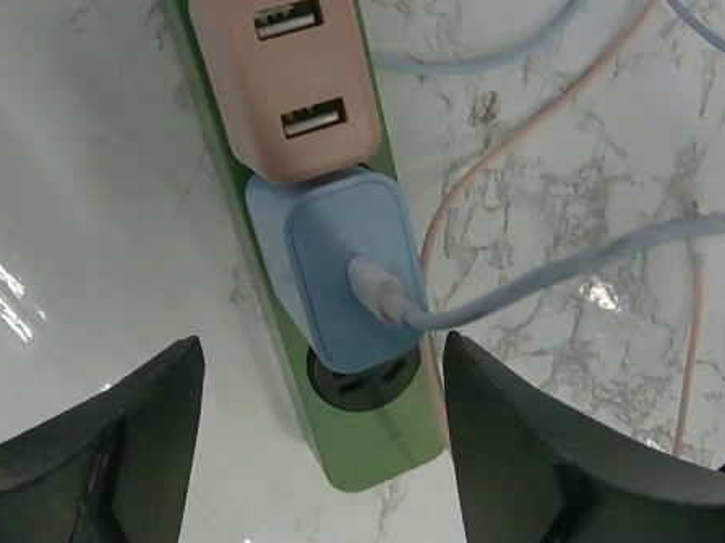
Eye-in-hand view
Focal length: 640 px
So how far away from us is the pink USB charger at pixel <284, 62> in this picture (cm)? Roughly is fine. 11 cm
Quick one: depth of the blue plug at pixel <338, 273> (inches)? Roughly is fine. 5 in
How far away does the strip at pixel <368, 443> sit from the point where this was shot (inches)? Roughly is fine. 8 in
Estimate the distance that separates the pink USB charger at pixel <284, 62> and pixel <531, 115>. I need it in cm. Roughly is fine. 14 cm
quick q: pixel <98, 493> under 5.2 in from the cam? Yes
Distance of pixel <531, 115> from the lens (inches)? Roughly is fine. 9 in
